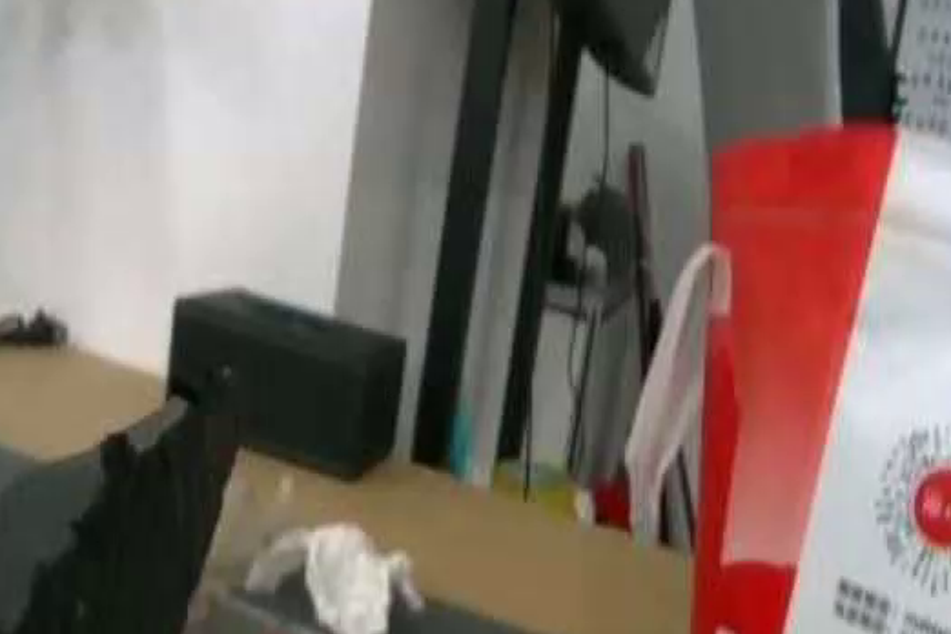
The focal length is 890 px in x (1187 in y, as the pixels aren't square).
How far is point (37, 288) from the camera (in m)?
1.028
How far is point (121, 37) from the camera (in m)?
0.976
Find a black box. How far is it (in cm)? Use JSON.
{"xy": [316, 379], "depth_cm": 83.4}
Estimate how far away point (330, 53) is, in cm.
93.1
